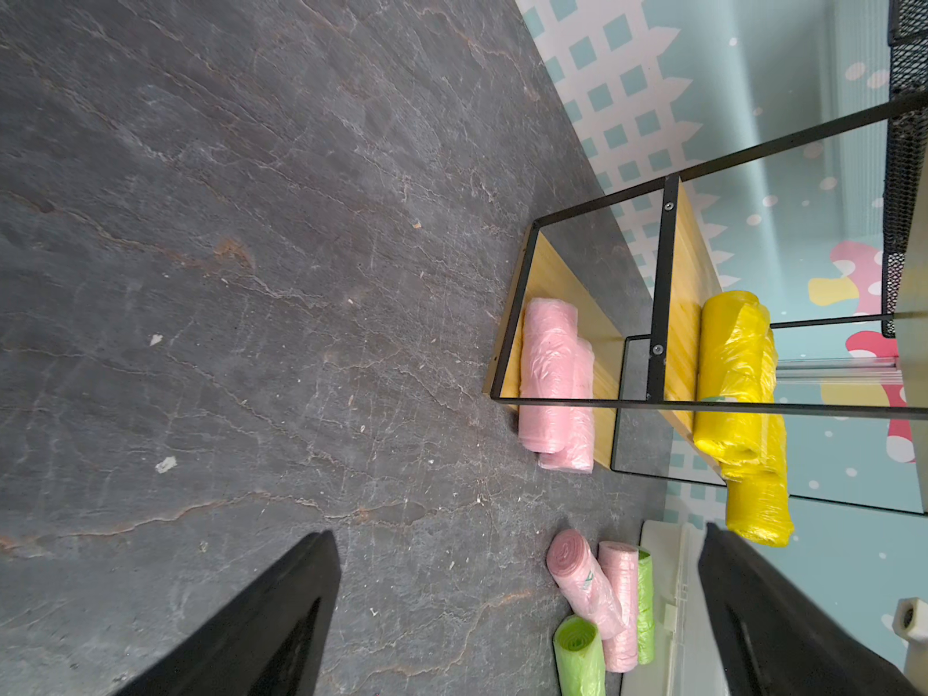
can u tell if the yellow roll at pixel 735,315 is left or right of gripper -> right
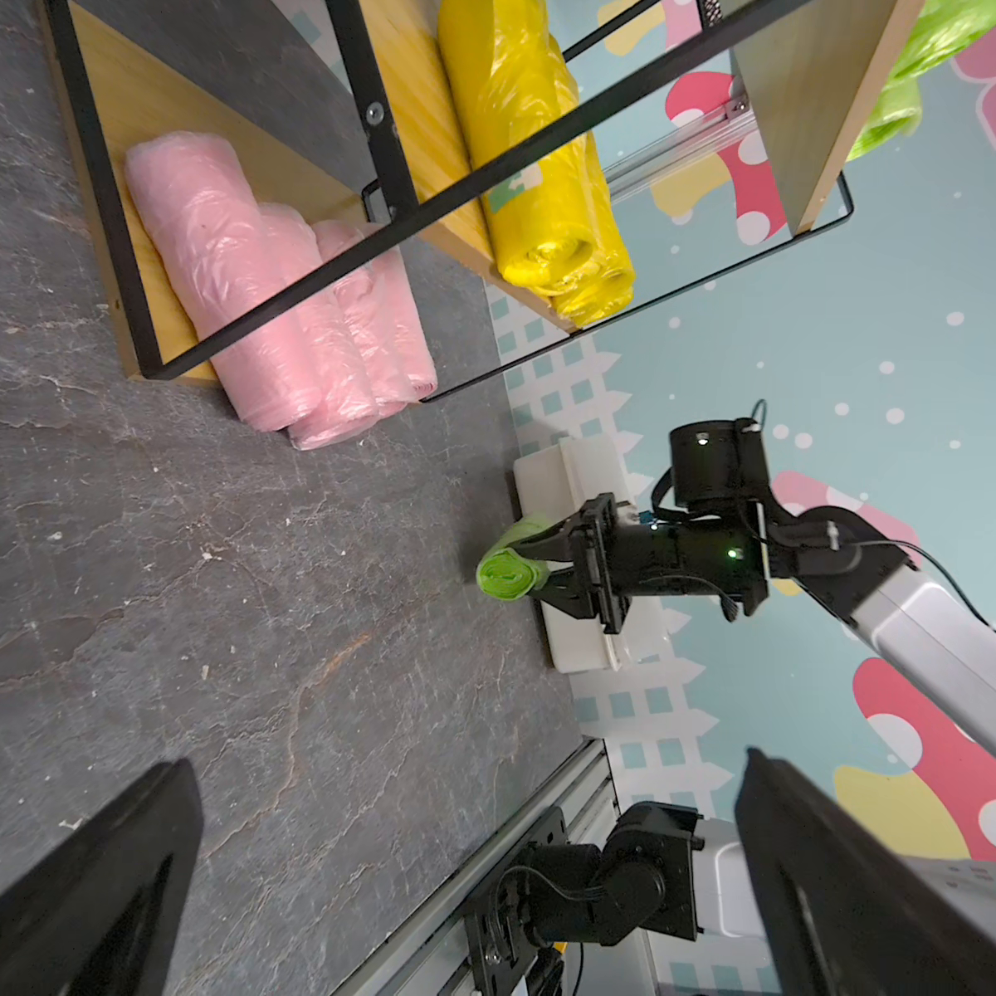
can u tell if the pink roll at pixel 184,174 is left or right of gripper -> left
